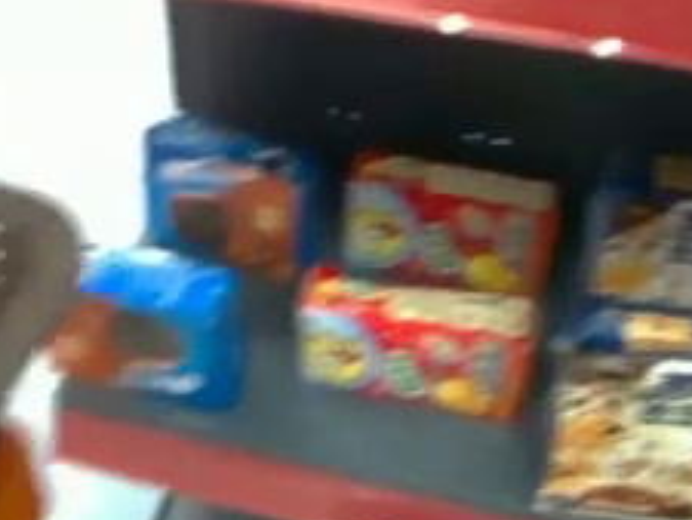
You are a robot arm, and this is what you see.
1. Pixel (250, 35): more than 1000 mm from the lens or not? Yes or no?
no
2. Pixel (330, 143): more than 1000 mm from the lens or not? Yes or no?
no
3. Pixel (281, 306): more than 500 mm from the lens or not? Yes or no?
yes
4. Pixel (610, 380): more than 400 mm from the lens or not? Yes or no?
yes
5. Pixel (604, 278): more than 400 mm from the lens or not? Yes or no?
yes
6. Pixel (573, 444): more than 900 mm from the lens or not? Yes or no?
no
